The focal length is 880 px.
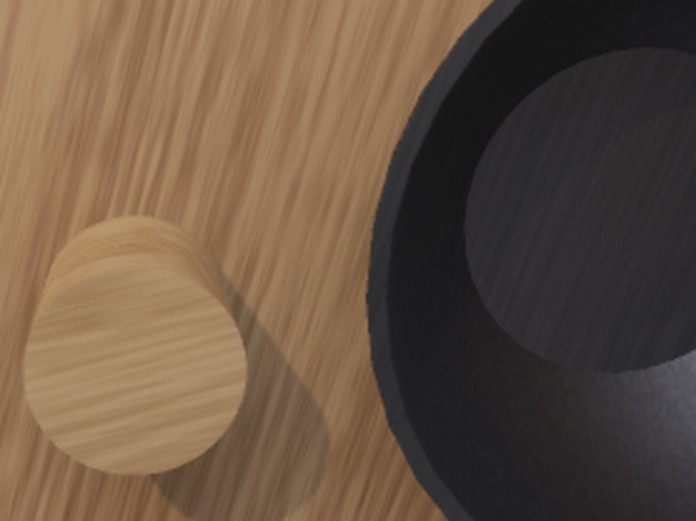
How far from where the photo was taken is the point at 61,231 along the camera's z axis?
0.16 m

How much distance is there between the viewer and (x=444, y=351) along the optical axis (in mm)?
167

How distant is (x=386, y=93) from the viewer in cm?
16.6

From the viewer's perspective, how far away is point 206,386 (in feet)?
0.46

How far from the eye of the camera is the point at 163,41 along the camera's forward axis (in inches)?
6.04

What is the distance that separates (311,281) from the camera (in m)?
0.17

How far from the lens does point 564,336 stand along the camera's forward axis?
7.26 inches
